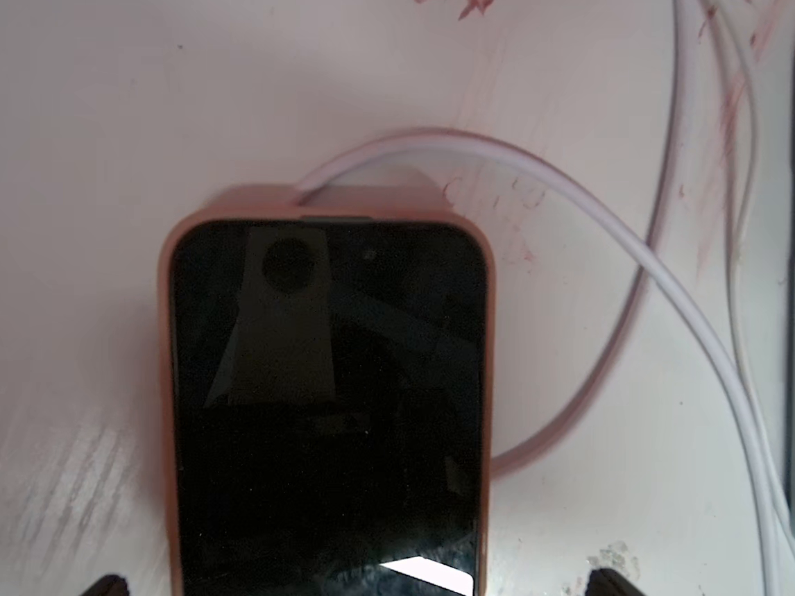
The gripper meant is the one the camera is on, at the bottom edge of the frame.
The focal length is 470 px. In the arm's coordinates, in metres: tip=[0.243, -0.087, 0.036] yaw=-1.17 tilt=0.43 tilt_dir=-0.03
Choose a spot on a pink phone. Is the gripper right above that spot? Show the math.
Pink phone: pixel (322, 455)
Where the gripper would land: (344, 547)
Error right in the image ~ -0.006 m
Error up in the image ~ 0.022 m
Image right, in the arm's axes = (cos(yaw), sin(yaw)) = (cos(-1.17), sin(-1.17)) = (0.390, -0.921)
Image up, in the arm's axes = (-sin(yaw), cos(yaw)) = (0.921, 0.390)
Move = error right * image right + error up * image up = -0.006 * (0.390, -0.921) + 0.022 * (0.921, 0.390) = (0.018, 0.014) m
New position = tip + move = (0.243, -0.087) + (0.018, 0.014) = (0.261, -0.073) m
Length of the move = sqrt(0.018**2 + 0.014**2) = 0.023 m
Lined up (within 0.02 m)? 0.023 >= 0.02, so no
